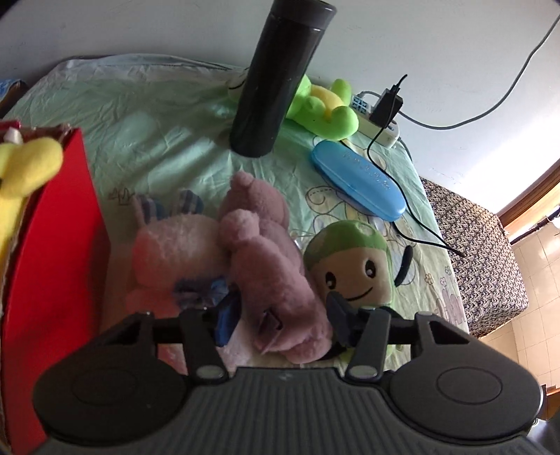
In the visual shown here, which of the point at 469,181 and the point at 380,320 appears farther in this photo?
the point at 469,181

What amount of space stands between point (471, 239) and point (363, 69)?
639 millimetres

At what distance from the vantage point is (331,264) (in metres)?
0.207

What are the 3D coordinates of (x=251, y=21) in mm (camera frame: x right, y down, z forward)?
(-70, -395, 363)

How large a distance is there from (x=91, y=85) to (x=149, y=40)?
165 mm

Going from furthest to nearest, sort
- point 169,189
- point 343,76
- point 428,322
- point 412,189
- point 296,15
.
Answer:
1. point 343,76
2. point 412,189
3. point 169,189
4. point 296,15
5. point 428,322

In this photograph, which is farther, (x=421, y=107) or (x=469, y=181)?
(x=469, y=181)

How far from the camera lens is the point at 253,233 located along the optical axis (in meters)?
0.173

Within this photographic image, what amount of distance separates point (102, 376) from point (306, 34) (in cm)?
27.7

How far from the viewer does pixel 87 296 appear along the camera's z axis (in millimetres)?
136

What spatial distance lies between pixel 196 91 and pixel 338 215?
29.2cm

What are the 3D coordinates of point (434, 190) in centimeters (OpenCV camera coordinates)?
(47.9, -14.0, 75.9)

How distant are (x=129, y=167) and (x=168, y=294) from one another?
0.174 m

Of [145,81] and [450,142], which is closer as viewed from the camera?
[145,81]

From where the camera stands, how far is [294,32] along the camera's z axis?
0.190 metres

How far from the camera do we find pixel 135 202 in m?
0.212

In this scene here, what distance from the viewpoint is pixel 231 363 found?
0.162 meters

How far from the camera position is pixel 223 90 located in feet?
1.225

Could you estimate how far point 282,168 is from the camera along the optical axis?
329 mm

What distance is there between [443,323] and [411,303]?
242 mm

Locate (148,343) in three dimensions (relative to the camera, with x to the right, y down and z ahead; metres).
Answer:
(-0.045, 0.035, 0.069)

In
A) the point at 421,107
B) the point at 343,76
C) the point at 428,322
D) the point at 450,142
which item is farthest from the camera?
the point at 450,142

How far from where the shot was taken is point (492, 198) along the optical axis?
0.899m
